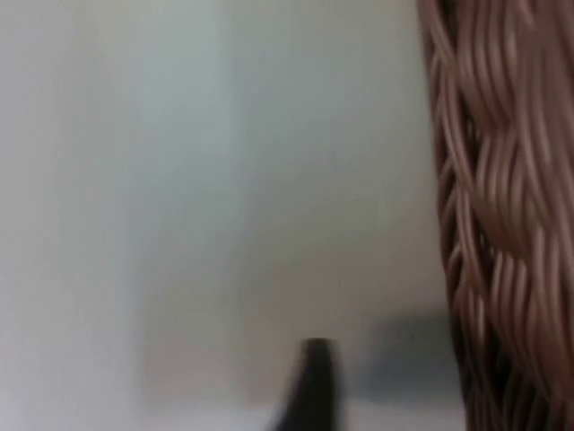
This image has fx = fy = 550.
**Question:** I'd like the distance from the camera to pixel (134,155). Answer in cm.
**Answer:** 12cm.

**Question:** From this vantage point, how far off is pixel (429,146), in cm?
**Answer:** 14cm.

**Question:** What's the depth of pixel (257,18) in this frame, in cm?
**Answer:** 12cm.

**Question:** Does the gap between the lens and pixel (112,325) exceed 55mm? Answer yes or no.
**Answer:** Yes.

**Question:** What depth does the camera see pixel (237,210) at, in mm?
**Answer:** 125mm.

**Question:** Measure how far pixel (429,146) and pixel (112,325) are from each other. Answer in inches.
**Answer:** 3in.

